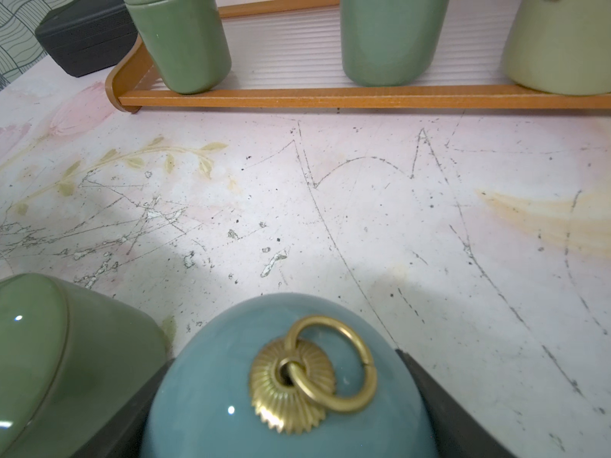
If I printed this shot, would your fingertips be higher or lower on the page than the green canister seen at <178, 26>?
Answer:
lower
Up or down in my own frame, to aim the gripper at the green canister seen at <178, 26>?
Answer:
up
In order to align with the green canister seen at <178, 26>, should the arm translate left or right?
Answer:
left
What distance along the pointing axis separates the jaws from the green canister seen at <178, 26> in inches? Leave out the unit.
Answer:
7.8
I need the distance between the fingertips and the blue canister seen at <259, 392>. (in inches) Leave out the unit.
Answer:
1.6
